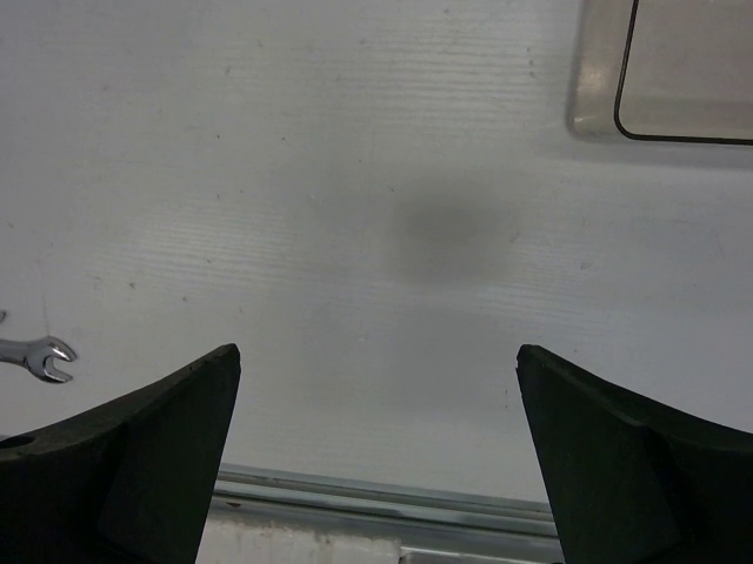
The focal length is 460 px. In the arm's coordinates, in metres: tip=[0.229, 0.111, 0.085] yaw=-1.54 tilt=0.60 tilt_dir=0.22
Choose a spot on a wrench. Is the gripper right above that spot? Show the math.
Wrench: pixel (32, 355)
Going straight down, the gripper lands at: (400, 282)
Error right in the picture ≈ -0.225 m
Error up in the picture ≈ -0.051 m
Picture right, in the arm's axes = (cos(yaw), sin(yaw)) = (cos(-1.54), sin(-1.54)) = (0.031, -1.000)
Picture up, in the arm's axes = (-sin(yaw), cos(yaw)) = (1.000, 0.031)
Move = error right × picture right + error up × picture up = -0.225 × (0.031, -1.000) + (-0.051) × (1.000, 0.031) = (-0.058, 0.223) m
New position = tip + move = (0.229, 0.111) + (-0.058, 0.223) = (0.171, 0.334) m
Distance to move = √((-0.058)² + 0.223²) = 0.230 m
Lined up (within 0.02 m)? 0.230 ≥ 0.02, so no
